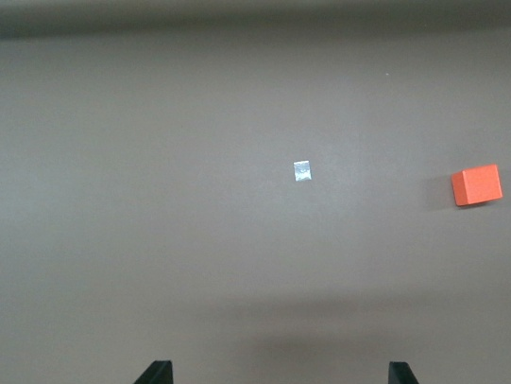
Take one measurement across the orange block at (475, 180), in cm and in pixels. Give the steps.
Real size ≈ 5.0 cm
Edges: (473, 167), (479, 202)
Size in pixels = sqrt((479 - 473)^2 + (202 - 167)^2) = 36 px
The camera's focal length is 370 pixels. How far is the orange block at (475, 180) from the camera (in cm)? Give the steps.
Depth = focal length * real size / size in pixels = 370 * 5.0 / 36 = 51.4 cm
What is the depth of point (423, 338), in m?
0.568
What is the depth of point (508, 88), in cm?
54.8
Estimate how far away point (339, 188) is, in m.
0.564
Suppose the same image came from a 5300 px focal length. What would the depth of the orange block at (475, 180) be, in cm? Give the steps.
Depth = focal length * real size / size in pixels = 5300 * 5.0 / 36 = 736.1 cm
